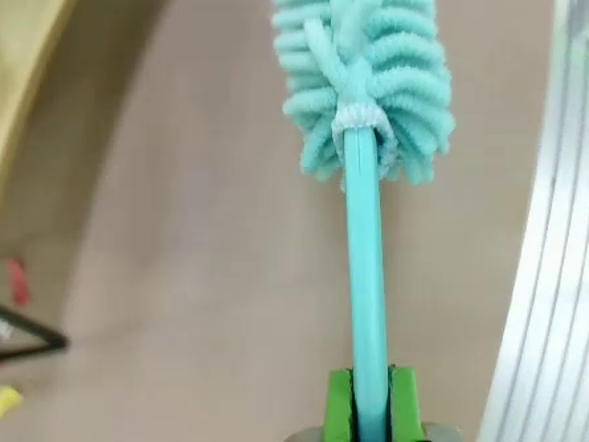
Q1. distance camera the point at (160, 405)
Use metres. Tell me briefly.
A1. Looking through the camera, the point at (160, 405) is about 0.41 metres away.

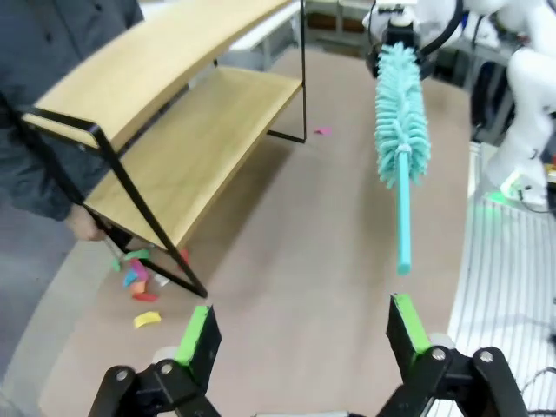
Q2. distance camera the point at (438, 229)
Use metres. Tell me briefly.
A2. Looking through the camera, the point at (438, 229) is about 0.55 metres away.

